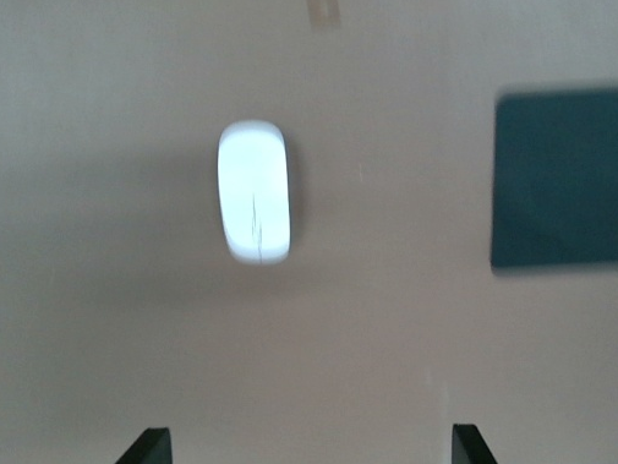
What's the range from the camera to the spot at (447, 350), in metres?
0.449 m

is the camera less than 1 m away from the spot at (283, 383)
yes

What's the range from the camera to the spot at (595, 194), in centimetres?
39.1 cm

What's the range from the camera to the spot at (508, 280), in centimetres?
42.2 cm

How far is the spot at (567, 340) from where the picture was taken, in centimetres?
43.7 cm

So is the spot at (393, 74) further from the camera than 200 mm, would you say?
yes

